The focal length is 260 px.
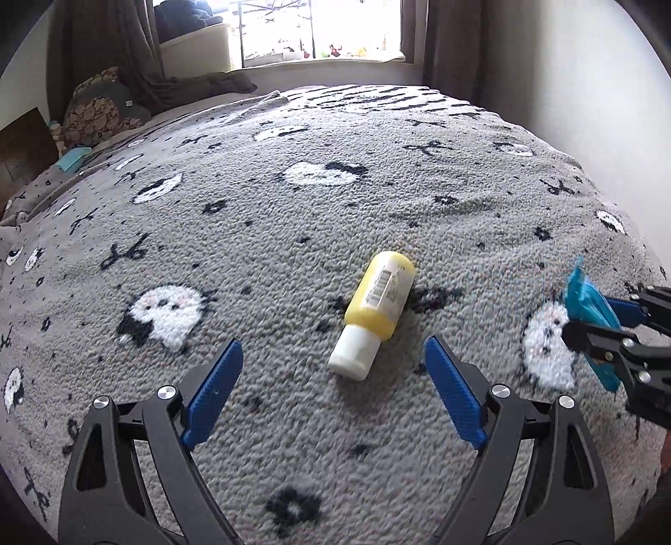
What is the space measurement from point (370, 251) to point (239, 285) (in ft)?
0.349

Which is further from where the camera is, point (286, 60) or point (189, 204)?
point (286, 60)

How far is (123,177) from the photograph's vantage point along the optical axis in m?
0.377

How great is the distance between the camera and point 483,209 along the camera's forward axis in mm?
245

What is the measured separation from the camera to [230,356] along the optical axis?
99 millimetres

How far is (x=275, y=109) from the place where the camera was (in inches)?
22.36

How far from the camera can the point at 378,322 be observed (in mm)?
140

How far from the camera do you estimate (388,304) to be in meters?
0.145

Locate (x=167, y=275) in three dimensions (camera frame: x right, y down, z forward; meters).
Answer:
(-0.153, 0.005, 0.198)

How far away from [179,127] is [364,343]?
80.9 cm

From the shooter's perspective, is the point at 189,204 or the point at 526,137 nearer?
the point at 189,204

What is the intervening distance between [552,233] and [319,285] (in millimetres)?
270

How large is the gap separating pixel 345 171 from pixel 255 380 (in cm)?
24.9

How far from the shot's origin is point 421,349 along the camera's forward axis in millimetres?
149

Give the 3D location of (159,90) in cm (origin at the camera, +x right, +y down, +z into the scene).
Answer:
(-88.5, -90.0, 82.8)

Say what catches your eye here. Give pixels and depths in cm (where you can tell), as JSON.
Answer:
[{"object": "white wall", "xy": [565, 75]}, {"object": "window", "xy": [323, 29]}, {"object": "patterned cushion", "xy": [100, 112]}, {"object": "yellow bottle", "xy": [377, 305], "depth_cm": 14.3}, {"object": "grey patterned blanket", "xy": [251, 234], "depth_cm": 22.6}, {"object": "wrapper", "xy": [591, 305]}]

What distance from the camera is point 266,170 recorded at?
303mm

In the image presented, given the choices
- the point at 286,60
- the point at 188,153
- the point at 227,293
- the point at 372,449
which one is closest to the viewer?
the point at 372,449
